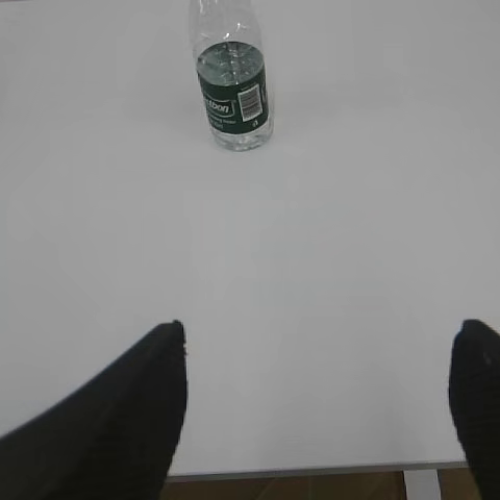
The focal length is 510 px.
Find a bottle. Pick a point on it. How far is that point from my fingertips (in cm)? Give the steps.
Where the fingertips would meet: pixel (314, 338), depth ≈ 12.1 cm
Bottle: pixel (231, 79), depth ≈ 42.0 cm
Ahead = object depth − fingertip depth = 42.0 − 12.1 = 29.9 cm
Right of the fingertips ≈ -7.1 cm
Down from the fingertips ≈ -15.0 cm
Total distance = √(ahead² + right² + down²) = √(29.9² + (-7.1)² + (-15.0)²) = 34.2 cm
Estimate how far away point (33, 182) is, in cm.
45.6
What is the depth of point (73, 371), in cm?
35.1
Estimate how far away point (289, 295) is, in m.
0.385
